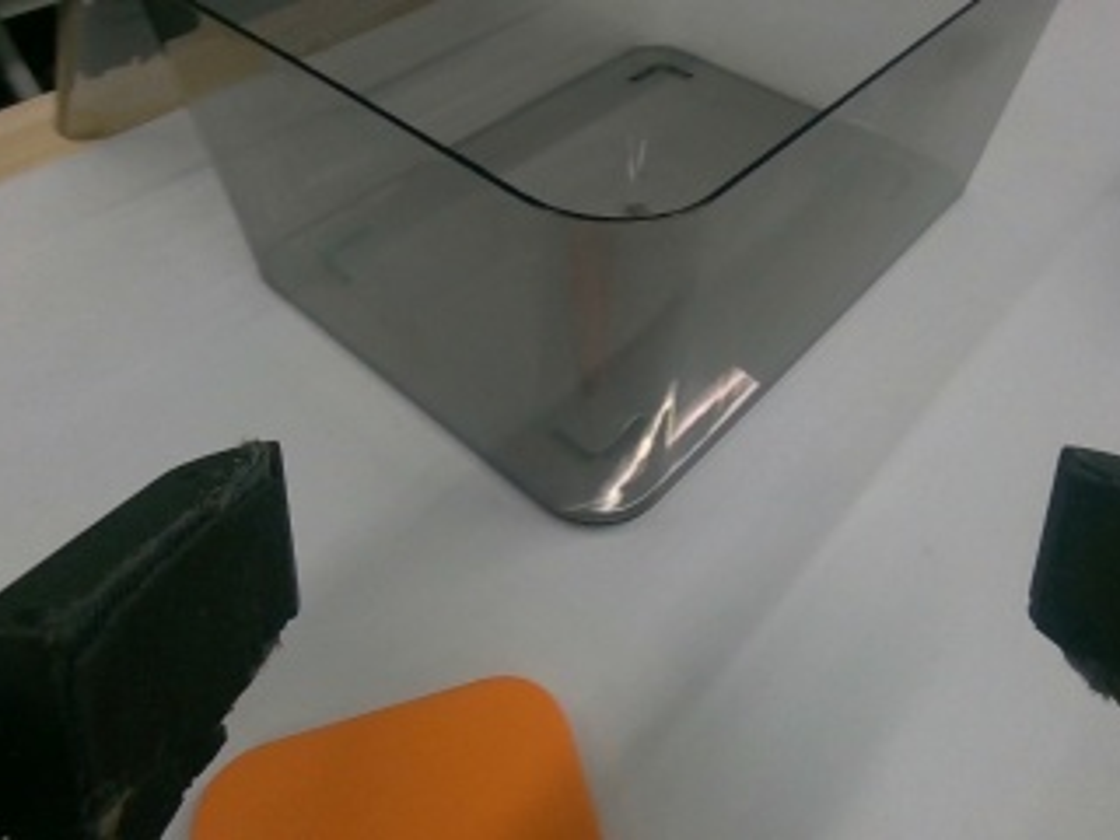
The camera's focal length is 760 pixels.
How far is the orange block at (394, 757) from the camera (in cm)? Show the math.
Actual size ≈ 6.9 cm
Endpoints: (236, 757), (579, 757)
Size in pixels = 579 − 236 = 343 px
Distance from the camera = focal length × actual size / size in pixels = 760 × 6.9 / 343 = 15.3 cm
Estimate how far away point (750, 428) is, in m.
0.22
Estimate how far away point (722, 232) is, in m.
0.13
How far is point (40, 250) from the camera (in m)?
0.26
